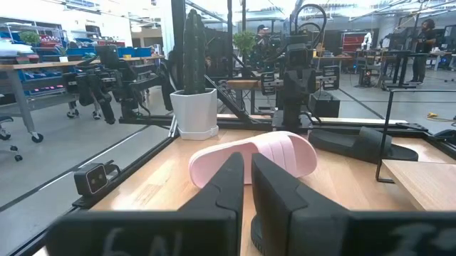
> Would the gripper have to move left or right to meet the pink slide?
right
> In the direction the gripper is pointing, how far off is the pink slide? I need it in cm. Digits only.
29.0
